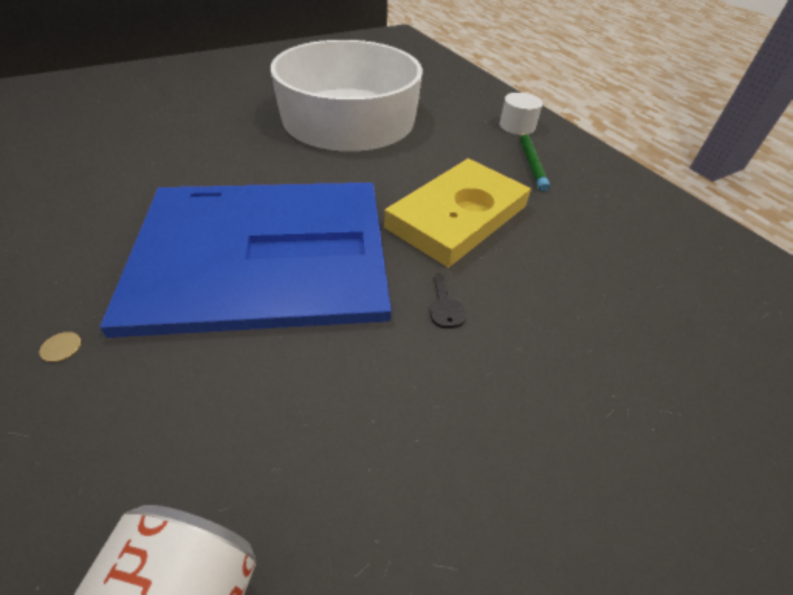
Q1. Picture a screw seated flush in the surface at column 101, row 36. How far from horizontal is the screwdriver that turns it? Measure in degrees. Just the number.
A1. 0

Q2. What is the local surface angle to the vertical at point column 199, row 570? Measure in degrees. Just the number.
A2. 53

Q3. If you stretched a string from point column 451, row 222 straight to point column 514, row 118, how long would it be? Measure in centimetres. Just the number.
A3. 19.2

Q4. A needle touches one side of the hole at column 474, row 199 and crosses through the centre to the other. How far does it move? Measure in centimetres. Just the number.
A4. 3.2

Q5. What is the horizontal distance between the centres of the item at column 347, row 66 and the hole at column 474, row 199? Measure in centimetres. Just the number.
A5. 19.7

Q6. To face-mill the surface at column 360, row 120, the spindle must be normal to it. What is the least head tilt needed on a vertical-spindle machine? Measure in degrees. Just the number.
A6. 86

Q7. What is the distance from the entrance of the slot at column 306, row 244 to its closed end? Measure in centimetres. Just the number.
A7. 0.7

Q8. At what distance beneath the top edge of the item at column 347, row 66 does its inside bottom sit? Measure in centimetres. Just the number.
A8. 4.9

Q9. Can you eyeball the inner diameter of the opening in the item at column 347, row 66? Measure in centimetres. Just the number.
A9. 13.6

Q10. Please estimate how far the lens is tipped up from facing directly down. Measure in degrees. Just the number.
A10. 43

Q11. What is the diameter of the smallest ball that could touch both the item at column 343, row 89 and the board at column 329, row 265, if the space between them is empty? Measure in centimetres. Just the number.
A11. 6.7

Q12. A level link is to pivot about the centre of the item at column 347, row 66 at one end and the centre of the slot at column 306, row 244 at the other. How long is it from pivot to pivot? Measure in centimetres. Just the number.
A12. 21.7

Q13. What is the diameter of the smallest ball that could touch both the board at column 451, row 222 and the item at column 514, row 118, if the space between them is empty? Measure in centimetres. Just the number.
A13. 10.1

